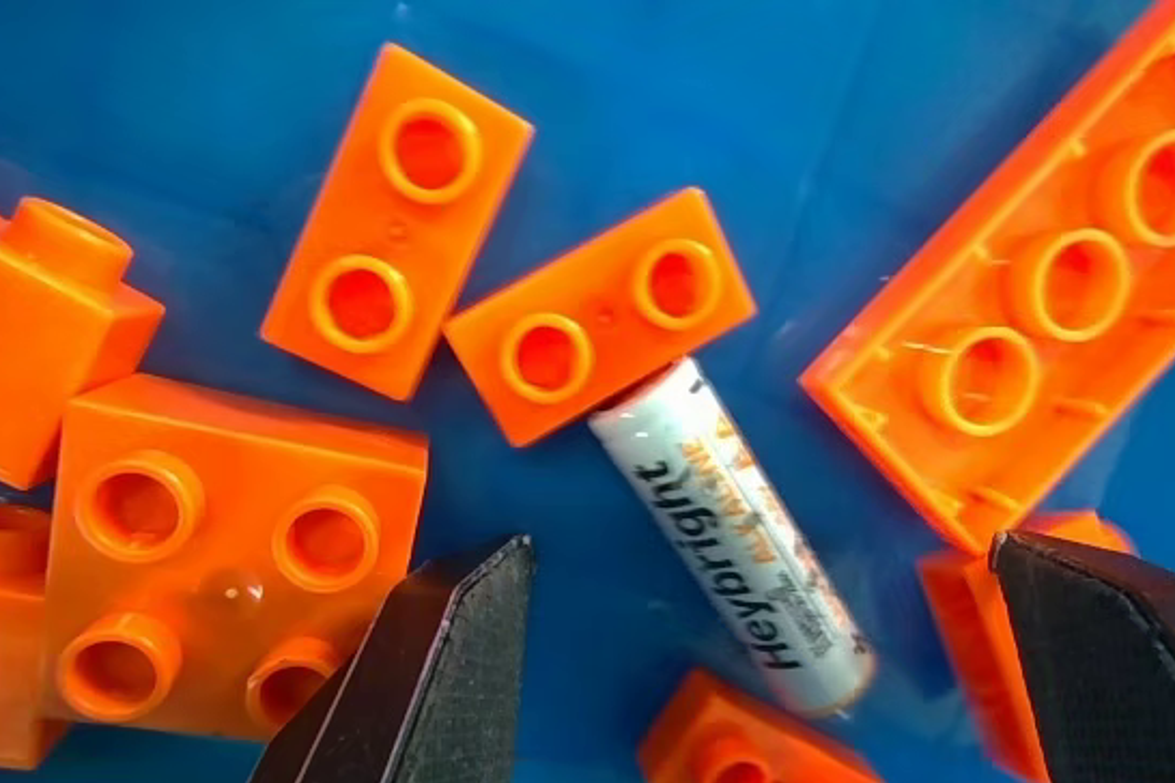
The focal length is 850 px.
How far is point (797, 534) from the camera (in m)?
0.109
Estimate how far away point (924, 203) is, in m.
0.105
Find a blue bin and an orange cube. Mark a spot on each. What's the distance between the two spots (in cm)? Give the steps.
Blue bin: pixel (836, 123), depth ≈ 10.0 cm
Orange cube: pixel (429, 151), depth ≈ 8.4 cm
Offset in the image plane ≈ 4.5 cm
Depth offset = 10.0 - 8.4 = 1.6 cm
Straight-line distance = √(offset in the image plane² + depth offset²) = √(4.5² + 1.6²) = 4.8 cm
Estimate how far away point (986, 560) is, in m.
0.110
